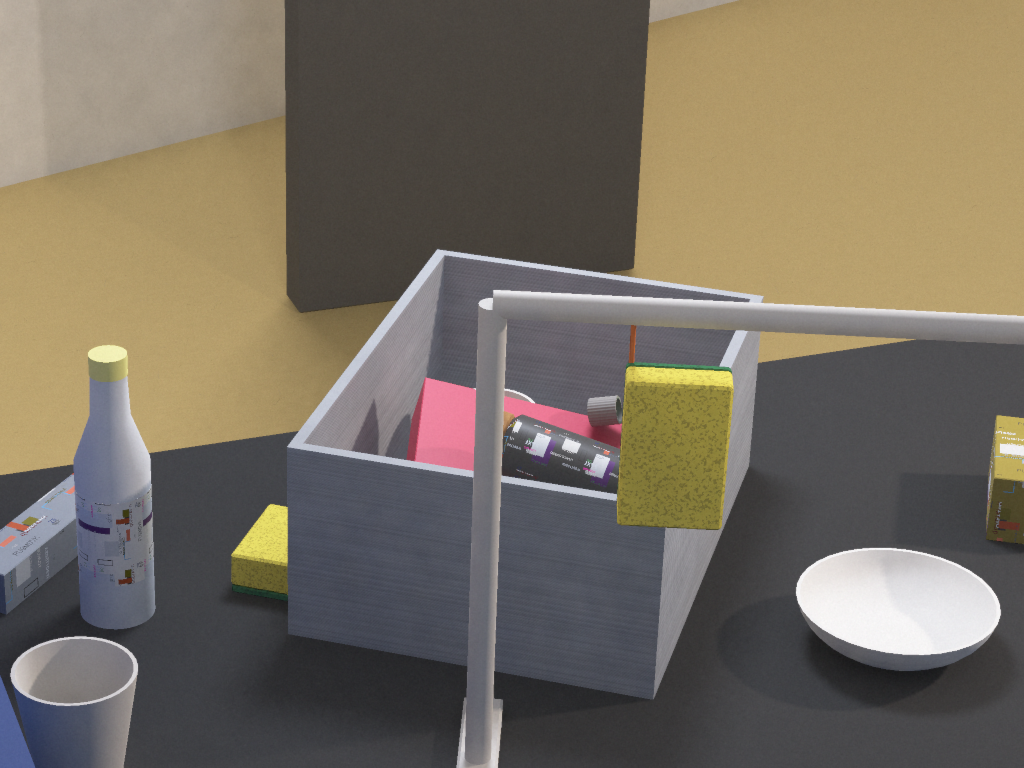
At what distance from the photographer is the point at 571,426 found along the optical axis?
2163 millimetres

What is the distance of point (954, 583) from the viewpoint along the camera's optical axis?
6.933 ft

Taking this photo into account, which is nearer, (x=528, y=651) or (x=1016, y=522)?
(x=528, y=651)

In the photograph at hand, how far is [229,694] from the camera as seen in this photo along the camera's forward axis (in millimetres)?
1981

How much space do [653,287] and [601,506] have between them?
39.3 cm

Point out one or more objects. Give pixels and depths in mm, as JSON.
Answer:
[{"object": "bottle", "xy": [113, 502], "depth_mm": 2006}, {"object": "sponge", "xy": [674, 445], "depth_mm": 1738}]

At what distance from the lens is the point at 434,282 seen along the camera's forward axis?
2300 mm

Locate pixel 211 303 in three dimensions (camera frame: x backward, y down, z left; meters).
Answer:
(-4.351, -0.136, 0.508)

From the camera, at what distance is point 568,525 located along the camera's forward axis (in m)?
1.947

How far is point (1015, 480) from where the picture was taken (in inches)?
86.74

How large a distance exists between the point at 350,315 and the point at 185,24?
0.888m

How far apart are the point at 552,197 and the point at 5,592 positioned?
2.441m

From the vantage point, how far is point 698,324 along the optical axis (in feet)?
5.648

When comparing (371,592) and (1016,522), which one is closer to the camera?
(371,592)

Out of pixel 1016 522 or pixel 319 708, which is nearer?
pixel 319 708

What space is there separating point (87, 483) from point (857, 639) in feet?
2.057

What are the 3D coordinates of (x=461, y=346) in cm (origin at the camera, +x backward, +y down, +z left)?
(-235.6, -3.4, 4.6)

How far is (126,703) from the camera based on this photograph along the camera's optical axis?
6.037ft
